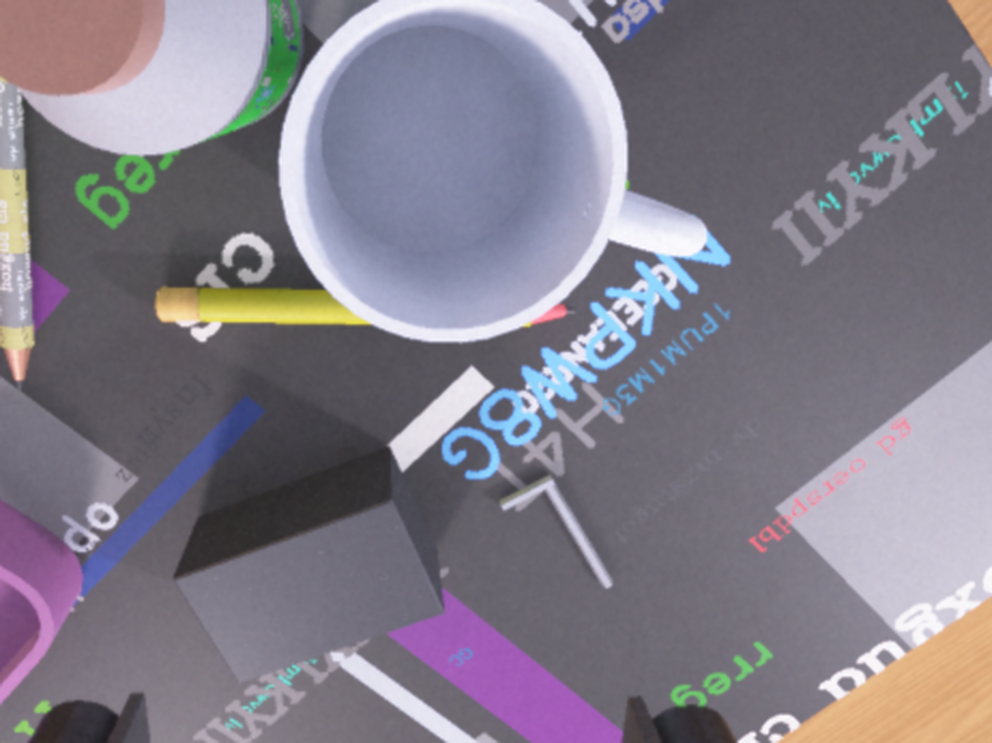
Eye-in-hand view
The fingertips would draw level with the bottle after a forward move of 50 millimeters.
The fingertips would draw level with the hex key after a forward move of 184 millimeters.
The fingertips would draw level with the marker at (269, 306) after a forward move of 171 millimeters.
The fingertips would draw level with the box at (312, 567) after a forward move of 145 millimeters.
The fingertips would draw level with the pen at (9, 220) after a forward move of 169 millimeters.
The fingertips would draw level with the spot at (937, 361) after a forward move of 188 millimeters.
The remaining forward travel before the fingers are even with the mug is 177 millimeters.
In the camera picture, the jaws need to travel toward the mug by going up.
